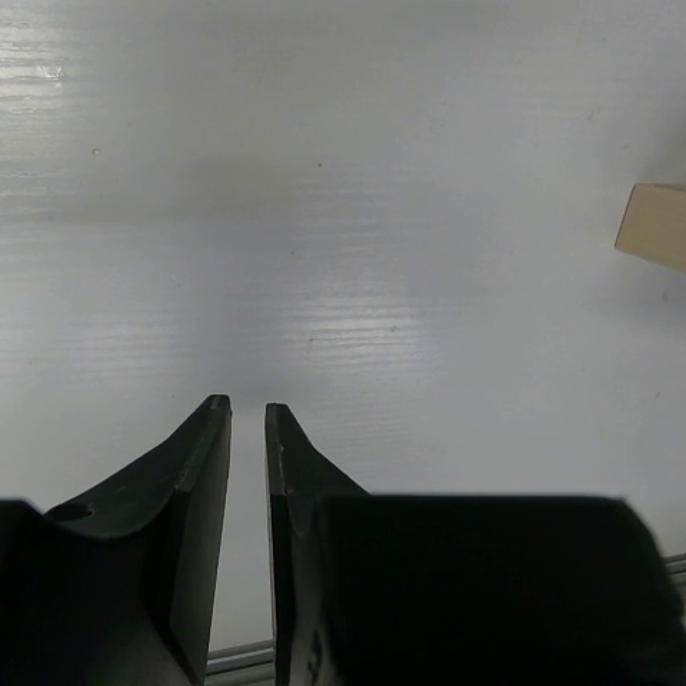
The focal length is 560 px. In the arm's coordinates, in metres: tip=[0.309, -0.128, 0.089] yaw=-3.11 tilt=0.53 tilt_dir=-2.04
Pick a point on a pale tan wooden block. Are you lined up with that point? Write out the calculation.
Pale tan wooden block: at (672, 227)
Going straight down, the gripper lands at: (198, 311)
Offset right in the picture ≈ 0.192 m
Offset up in the picture ≈ 0.028 m
Picture right, in the arm's axes = (cos(yaw), sin(yaw)) = (cos(-3.11), sin(-3.11)) = (-1.000, -0.032)
Picture up, in the arm's axes = (-sin(yaw), cos(yaw)) = (0.032, -1.000)
Move = offset right × picture right + offset up × picture up = 0.192 × (-1.000, -0.032) + 0.028 × (0.032, -1.000) = (-0.191, -0.034) m
Target = tip + move = (0.309, -0.128) + (-0.191, -0.034) = (0.118, -0.162) m
Distance to move = √((-0.191)² + (-0.034)²) = 0.194 m
Lined up (within 0.02 m)? 0.194 ≥ 0.02, so no
